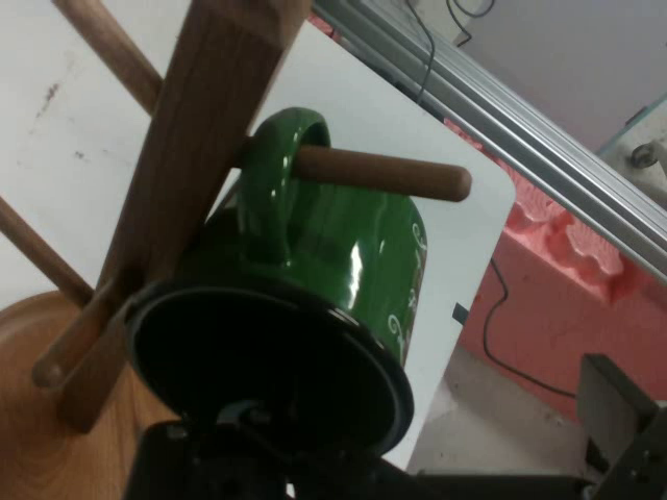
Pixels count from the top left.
Input: Camera-to-spot at pixel 592,341 range in centimeters?
Output: Around 110 centimetres
Input: What's the 3D distance the spot at pixel 398,389 to the spot at pixel 52,108 in centimeters?
Output: Around 41 centimetres
Input: What's the range from the camera to the spot at pixel 243,24 in centimeters?
Output: Around 14 centimetres
Input: What distance is the spot at pixel 52,108 from the camera at in centimeters?
Output: Around 48 centimetres
Input: How far off is the spot at pixel 121,268 from the spot at pixel 414,305 in centimeters?
Output: Around 10 centimetres
